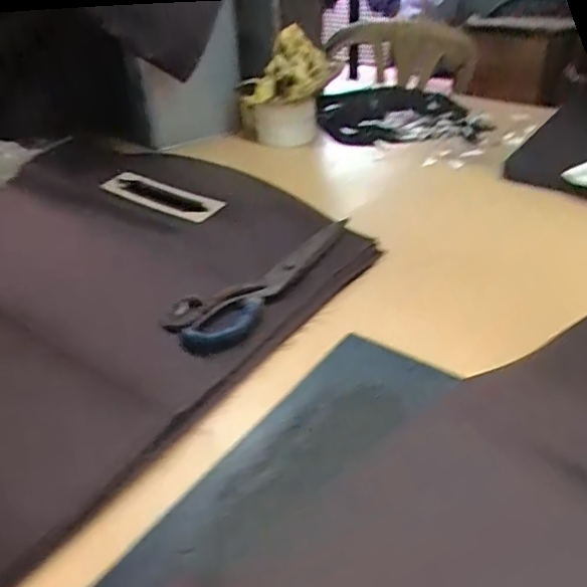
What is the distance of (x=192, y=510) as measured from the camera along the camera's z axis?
30.6cm

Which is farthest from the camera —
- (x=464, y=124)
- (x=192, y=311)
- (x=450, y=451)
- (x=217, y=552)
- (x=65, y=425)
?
(x=464, y=124)

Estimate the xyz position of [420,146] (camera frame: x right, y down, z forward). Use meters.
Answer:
(0.183, -0.211, 0.804)

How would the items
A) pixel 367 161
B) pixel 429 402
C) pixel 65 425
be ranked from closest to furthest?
pixel 429 402 → pixel 65 425 → pixel 367 161

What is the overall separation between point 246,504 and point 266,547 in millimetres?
27

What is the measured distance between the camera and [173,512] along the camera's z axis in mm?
306

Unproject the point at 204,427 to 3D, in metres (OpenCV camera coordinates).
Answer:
(-0.062, 0.093, 0.388)

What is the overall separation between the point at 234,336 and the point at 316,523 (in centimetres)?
18.3

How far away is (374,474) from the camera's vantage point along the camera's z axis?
0.322 m

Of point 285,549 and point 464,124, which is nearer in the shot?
point 285,549

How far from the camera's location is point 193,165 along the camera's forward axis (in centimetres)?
63.4

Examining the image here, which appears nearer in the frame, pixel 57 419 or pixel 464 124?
pixel 57 419

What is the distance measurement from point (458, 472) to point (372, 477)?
48mm

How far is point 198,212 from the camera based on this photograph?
0.580m

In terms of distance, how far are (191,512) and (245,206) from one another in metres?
0.354

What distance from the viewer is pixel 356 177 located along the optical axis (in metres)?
0.741

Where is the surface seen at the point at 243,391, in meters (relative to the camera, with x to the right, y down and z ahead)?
(-0.037, 0.073, 0.417)

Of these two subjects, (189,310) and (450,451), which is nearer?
(450,451)

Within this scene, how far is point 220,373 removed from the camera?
0.421 metres

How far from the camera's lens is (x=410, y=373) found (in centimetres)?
39.6

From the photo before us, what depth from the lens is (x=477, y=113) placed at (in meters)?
0.887

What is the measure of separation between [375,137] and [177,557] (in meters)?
0.682

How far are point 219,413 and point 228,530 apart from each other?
0.108m
